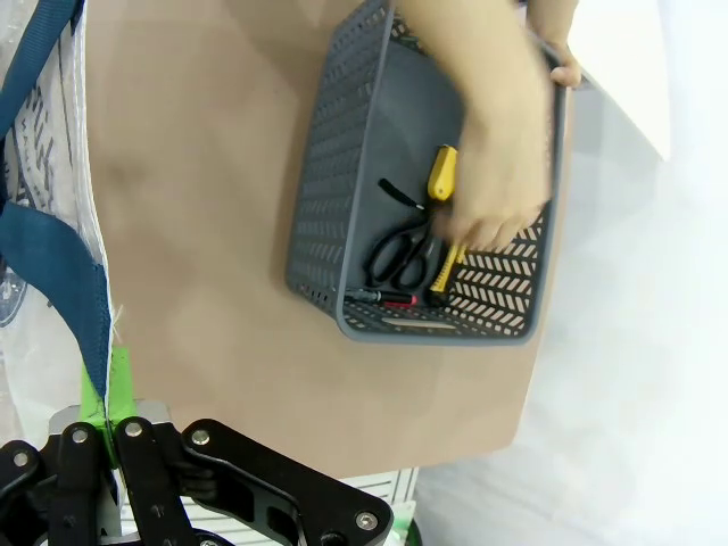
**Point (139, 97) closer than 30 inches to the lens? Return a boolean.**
True

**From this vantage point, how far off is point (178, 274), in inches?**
14.5 inches.

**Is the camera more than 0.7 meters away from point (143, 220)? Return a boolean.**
False

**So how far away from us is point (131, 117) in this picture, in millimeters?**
348 millimeters.

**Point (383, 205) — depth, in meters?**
0.386 meters.

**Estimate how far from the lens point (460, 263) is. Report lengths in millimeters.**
416 millimeters.

